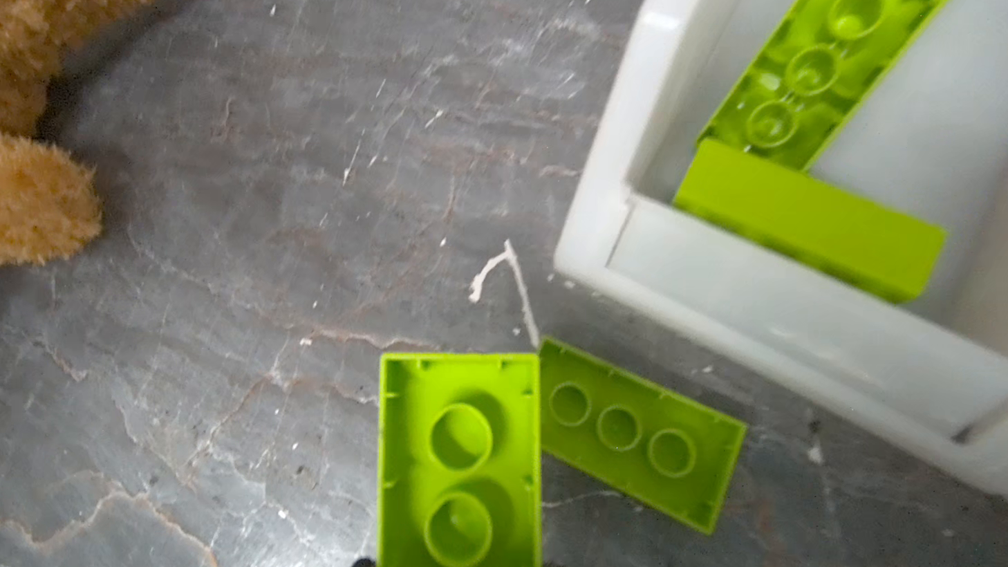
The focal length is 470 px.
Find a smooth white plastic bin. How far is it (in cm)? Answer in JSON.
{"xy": [995, 139], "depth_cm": 15.2}
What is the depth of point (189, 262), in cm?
20.2
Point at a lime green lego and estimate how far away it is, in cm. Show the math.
Pixel: (461, 467)
Endpoints: (379, 542), (540, 543)
Apparent size = √((540 - 379)² + (543 - 542)²) = 161 px
Real size ≈ 3.1 cm
Distance = focal length · real size / apparent size = 470 · 3.1 / 161 = 9.0 cm
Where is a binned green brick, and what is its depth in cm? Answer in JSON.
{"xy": [871, 245], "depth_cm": 12.1}
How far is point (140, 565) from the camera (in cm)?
17.3
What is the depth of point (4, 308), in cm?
21.5
